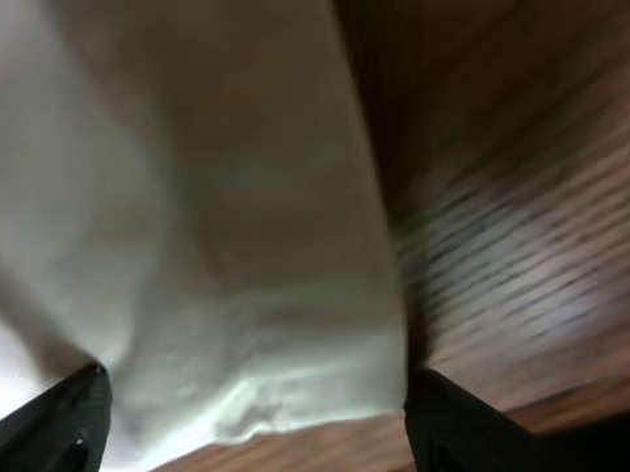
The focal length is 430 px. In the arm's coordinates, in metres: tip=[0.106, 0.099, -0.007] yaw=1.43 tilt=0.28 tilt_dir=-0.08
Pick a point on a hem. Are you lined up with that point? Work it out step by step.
Hem: at (324, 401)
Going straight down, the gripper lands at: (256, 379)
Gap right in the image ≈ 0.016 m
Gap up in the image ≈ -0.008 m
Image right, in the arm's axes = (cos(yaw), sin(yaw)) = (cos(1.43), sin(1.43)) = (0.140, 0.990)
Image up, in the arm's axes = (-sin(yaw), cos(yaw)) = (-0.990, 0.140)
Move = gap right × image right + gap up × image up = 0.016 × (0.140, 0.990) + (-0.008) × (-0.990, 0.140) = (0.010, 0.015) m
New position = tip + move = (0.106, 0.099) + (0.010, 0.015) = (0.116, 0.114) m
Length of the move = √(0.010² + 0.015²) = 0.018 m
Lined up (within 0.02 m)? 0.018 < 0.02, so yes
